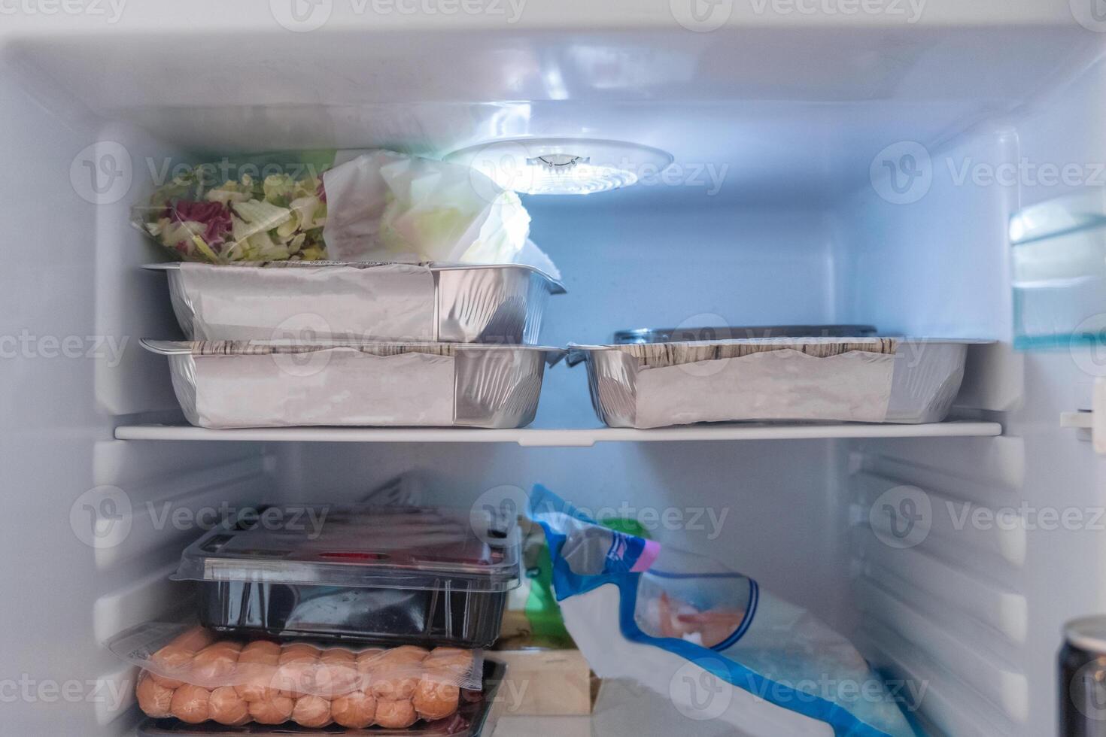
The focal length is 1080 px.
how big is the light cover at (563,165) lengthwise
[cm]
I'd say 12.5 cm.
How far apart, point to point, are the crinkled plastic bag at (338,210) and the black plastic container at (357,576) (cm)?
Around 19.3 cm.
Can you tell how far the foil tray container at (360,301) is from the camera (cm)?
Roughly 53.9 cm.
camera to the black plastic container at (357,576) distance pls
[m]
Around 0.558 m.
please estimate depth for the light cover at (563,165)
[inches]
Somewhere near 24.1 in.
